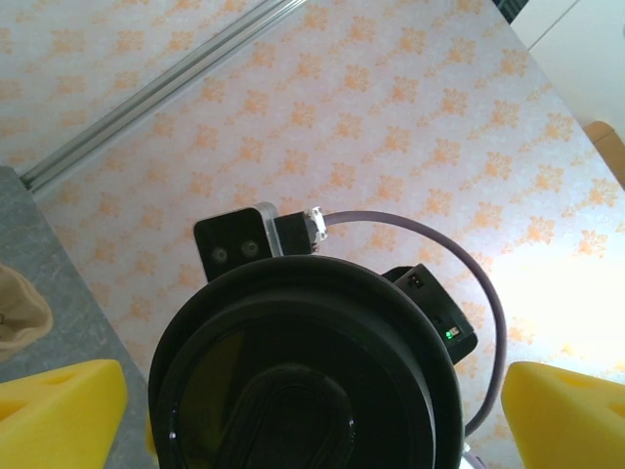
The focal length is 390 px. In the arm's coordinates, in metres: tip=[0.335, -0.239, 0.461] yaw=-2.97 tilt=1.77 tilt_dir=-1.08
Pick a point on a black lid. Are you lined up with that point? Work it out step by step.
Black lid: pixel (300, 362)
Spot straight below the gripper: (312, 377)
Offset right in the picture ≈ -0.006 m
Offset up in the picture ≈ -0.005 m, after correcting for the viewing angle (in raw pixels, the point is above the landing spot)
Picture right, in the arm's axes = (cos(yaw), sin(yaw)) = (cos(-2.97), sin(-2.97)) = (-0.985, -0.171)
Picture up, in the arm's axes = (-sin(yaw), cos(yaw)) = (0.171, -0.985)
Move = offset right · picture right + offset up · picture up = -0.006 · (-0.985, -0.171) + (-0.005) · (0.171, -0.985) = (0.005, 0.006) m
Goal = tip + move = (0.335, -0.239) + (0.005, 0.006) = (0.340, -0.233) m
Distance to move = √(0.005² + 0.006²) = 0.008 m
Lined up (within 0.02 m)? 0.008 < 0.02, so yes
